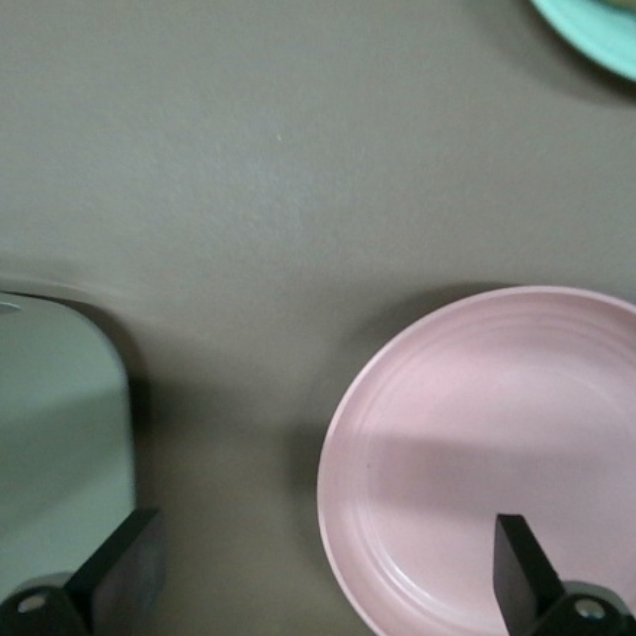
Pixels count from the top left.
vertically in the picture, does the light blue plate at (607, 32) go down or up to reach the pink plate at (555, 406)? down
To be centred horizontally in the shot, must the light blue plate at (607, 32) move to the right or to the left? left
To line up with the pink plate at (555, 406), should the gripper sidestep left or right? right
